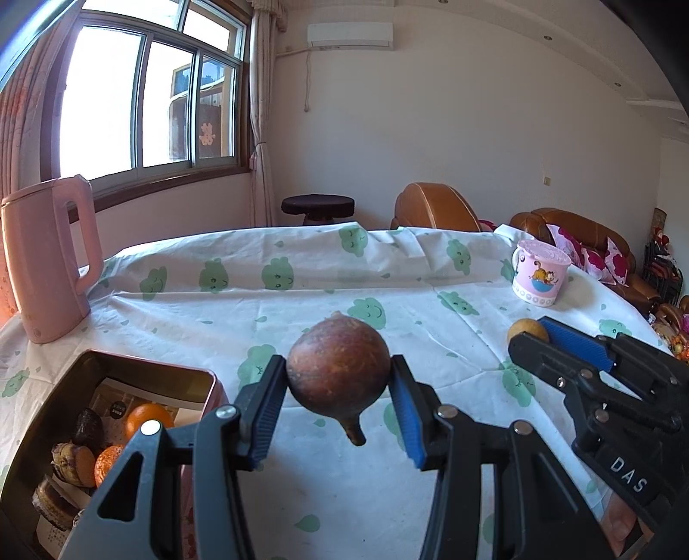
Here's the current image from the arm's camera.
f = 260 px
I'm curious how wide the reddish-brown fruit at x=338, y=364 is. Measure in mm. Reply in plain English.
The reddish-brown fruit at x=338, y=364 is roughly 41 millimetres across.
What depth would a depth sensor at the camera report for the reddish-brown fruit at x=338, y=364? Measure in mm. Reply in plain English.
The image puts the reddish-brown fruit at x=338, y=364 at a depth of 96 millimetres.
